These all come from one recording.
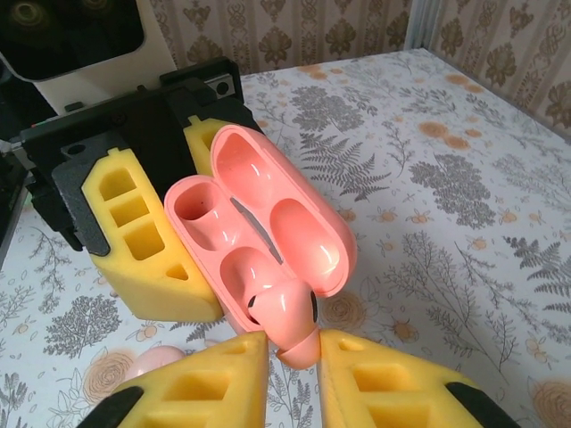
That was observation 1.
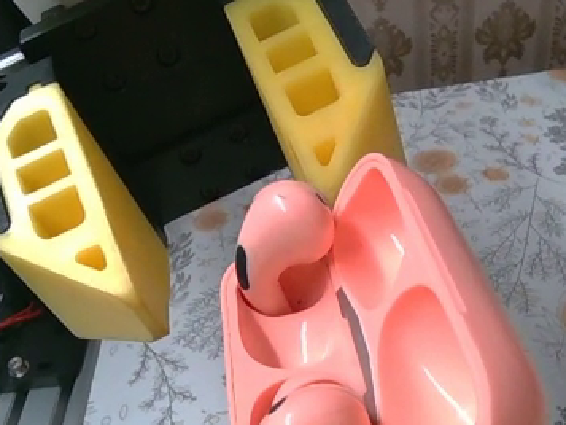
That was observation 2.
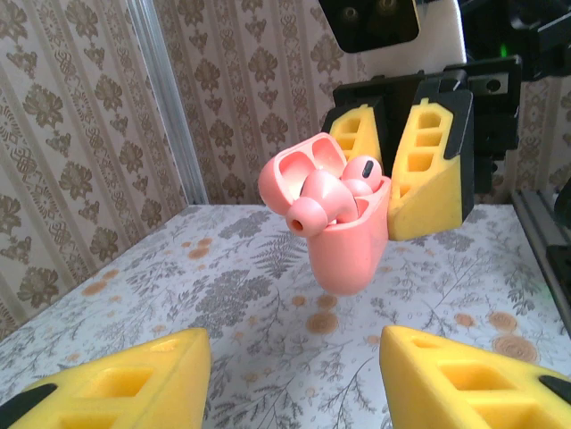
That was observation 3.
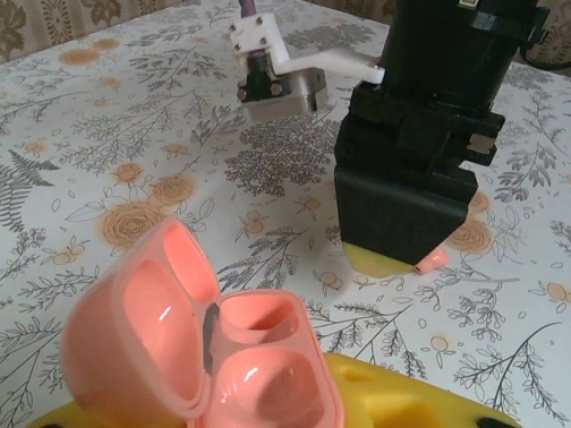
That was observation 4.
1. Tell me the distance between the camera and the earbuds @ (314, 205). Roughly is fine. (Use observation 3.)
~10 cm.
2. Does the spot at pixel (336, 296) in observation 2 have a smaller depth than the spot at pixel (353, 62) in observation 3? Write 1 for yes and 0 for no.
1
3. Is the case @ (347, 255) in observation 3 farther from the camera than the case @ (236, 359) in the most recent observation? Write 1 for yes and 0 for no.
1
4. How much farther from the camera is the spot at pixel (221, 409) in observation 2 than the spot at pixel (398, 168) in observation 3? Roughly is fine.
21 cm.
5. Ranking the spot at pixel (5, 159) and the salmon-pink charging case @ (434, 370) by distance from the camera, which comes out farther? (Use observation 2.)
The spot at pixel (5, 159).
